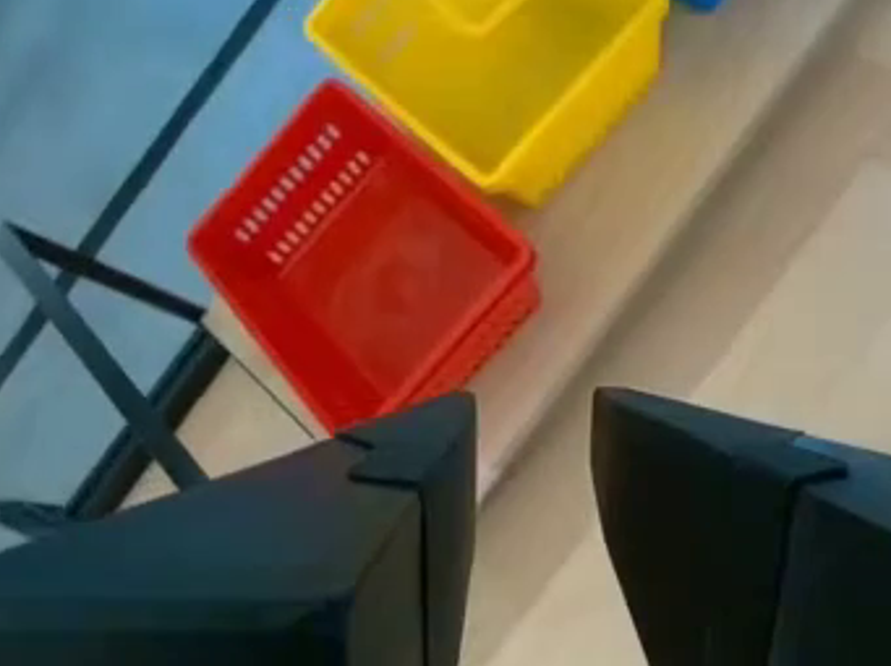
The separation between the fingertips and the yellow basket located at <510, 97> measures 34.7 centimeters.
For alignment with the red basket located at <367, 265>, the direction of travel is left.
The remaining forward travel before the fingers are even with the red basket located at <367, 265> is 32.8 centimeters.
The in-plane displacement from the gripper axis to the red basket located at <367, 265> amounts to 5.3 centimeters left and 8.5 centimeters down.
